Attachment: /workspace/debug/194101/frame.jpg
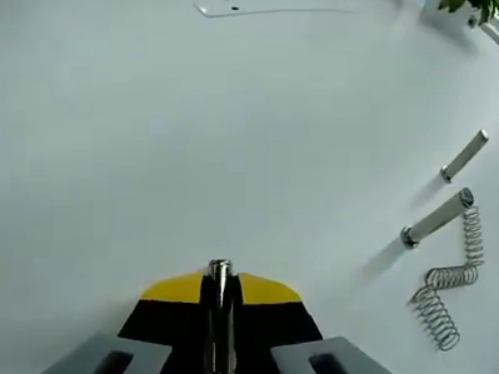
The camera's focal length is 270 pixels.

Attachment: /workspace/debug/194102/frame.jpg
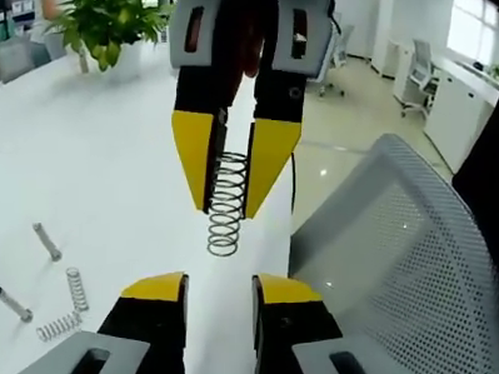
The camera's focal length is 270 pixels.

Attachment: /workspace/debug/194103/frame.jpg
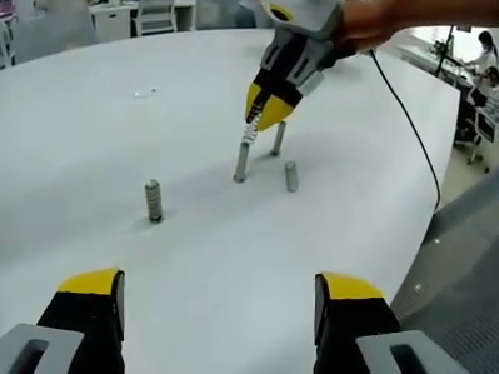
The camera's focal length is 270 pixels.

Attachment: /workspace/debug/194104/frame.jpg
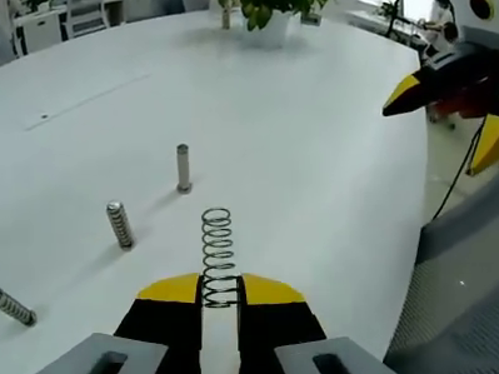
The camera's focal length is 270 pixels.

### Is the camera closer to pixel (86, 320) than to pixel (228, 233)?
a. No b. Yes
b

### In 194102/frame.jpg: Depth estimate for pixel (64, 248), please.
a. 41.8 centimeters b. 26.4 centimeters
b

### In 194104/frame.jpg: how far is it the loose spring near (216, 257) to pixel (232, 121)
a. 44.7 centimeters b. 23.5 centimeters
b

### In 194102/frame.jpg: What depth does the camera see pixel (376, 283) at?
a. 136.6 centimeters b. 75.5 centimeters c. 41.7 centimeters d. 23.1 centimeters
d

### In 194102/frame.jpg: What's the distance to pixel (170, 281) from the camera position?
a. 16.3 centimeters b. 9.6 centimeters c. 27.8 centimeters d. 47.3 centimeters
b

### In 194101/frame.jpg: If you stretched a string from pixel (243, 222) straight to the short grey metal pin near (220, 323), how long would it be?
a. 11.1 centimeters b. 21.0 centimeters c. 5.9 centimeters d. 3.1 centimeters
c

